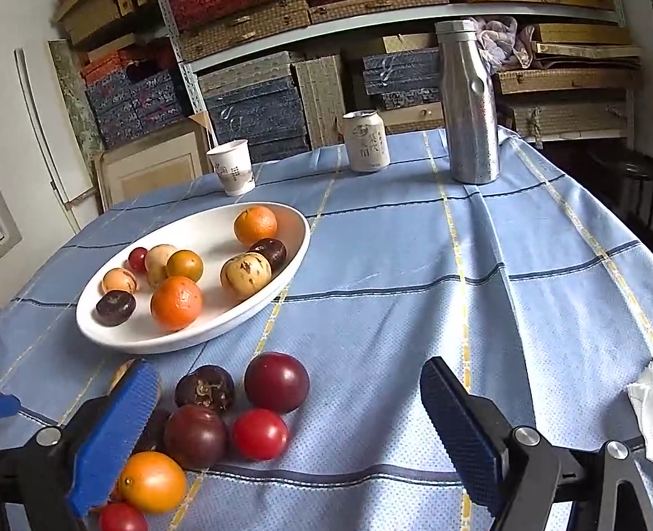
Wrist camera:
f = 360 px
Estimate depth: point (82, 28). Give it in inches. roughly 45.3 in
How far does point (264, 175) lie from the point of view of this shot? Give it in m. roughly 0.633 m
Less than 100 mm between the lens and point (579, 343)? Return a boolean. false
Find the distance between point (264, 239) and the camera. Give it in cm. roughly 35.3 cm
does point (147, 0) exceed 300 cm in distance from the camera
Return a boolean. false
